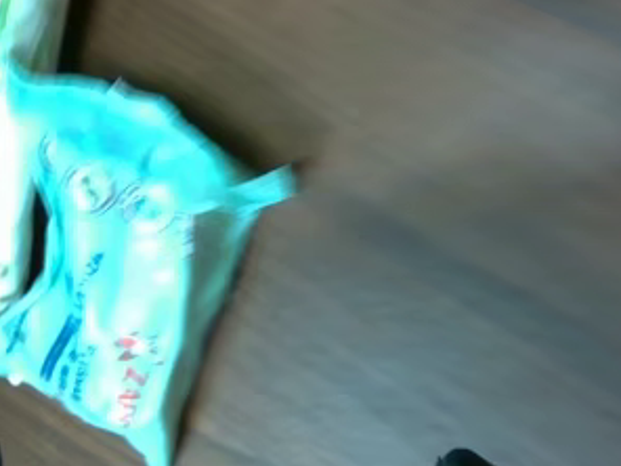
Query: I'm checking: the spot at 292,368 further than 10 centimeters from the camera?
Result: yes
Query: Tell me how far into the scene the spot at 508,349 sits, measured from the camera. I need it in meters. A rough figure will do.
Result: 0.17 meters
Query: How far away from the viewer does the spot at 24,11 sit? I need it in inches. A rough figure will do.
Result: 7 inches
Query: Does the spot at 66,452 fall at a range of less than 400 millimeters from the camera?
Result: yes
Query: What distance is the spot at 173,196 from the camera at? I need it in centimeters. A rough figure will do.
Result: 17 centimeters
